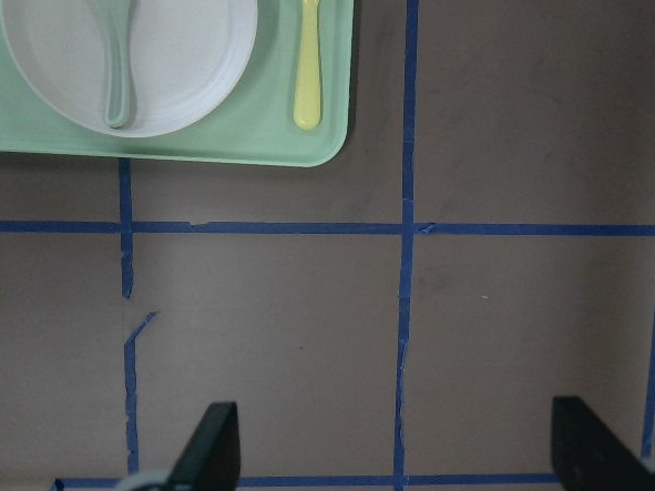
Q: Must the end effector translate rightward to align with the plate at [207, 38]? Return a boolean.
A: False
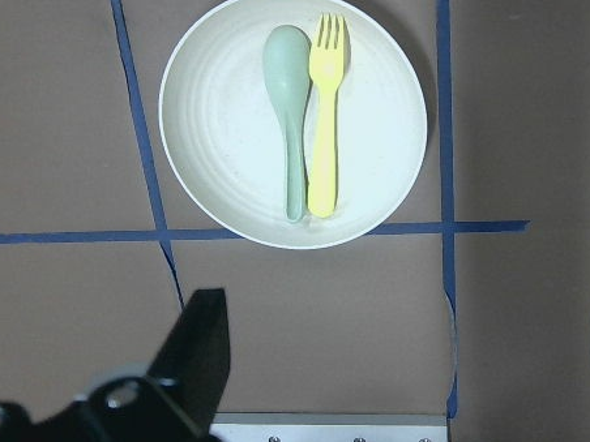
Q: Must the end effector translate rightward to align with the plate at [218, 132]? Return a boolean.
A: False
